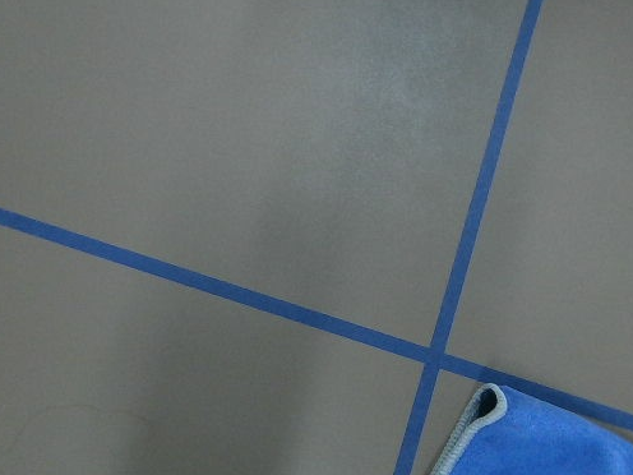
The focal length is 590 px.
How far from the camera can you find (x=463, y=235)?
38.9 cm

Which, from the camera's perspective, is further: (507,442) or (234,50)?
(234,50)

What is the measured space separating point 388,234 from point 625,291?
0.161 meters

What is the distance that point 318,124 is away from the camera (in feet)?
1.319

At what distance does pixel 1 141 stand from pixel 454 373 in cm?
33.4

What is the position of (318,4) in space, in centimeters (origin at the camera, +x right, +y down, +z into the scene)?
(0.1, -16.6, 41.9)

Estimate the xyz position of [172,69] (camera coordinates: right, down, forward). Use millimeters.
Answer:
(-99, -116, 408)

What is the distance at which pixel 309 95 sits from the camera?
40.6cm

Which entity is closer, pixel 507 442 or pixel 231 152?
pixel 507 442

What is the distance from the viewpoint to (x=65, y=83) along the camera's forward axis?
1.327 ft

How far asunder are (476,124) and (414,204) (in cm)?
7.3

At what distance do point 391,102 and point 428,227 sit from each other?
0.091m

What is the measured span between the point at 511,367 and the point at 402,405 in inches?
2.92

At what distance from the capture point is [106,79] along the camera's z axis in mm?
405

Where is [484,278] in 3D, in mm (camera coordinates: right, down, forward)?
(110, 27, 385)

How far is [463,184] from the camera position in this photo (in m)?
0.396

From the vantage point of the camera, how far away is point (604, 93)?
0.409 meters

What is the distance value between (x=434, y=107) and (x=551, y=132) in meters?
0.083

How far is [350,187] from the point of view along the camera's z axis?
0.394m

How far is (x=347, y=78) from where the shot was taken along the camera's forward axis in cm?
40.8

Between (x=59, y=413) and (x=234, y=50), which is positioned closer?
(x=59, y=413)
